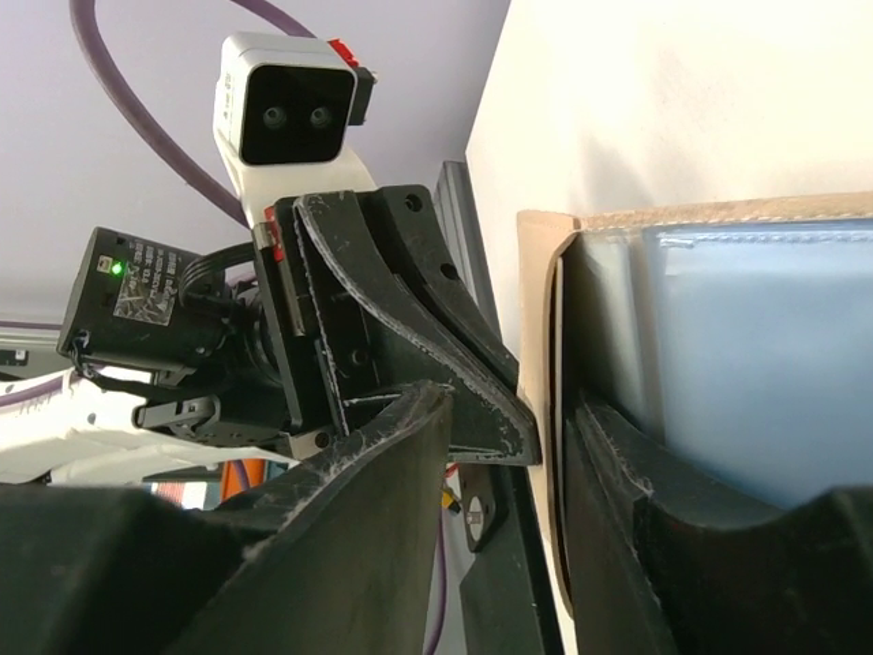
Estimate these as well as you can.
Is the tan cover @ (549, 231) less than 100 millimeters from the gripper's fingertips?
Yes
